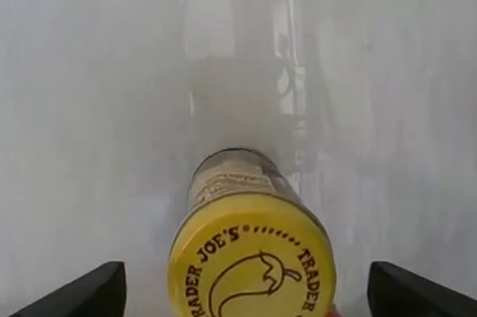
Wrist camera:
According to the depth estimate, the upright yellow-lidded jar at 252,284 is 4 inches from the camera.
